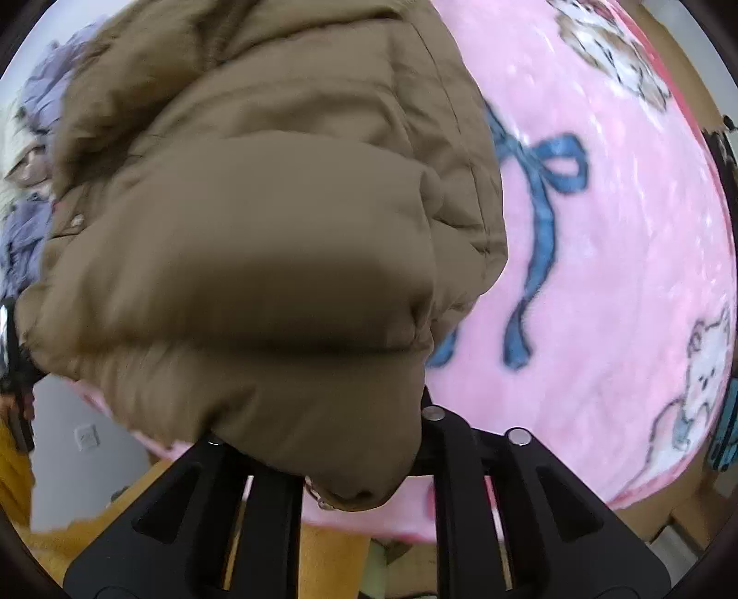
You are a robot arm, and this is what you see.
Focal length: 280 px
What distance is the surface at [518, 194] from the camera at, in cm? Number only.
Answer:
16.3
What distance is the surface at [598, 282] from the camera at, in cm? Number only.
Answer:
15.2
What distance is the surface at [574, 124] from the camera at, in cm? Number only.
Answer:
15.1
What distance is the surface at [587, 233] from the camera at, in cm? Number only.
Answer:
15.3
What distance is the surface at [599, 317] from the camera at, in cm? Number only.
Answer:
15.2
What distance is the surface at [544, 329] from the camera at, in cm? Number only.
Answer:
16.0
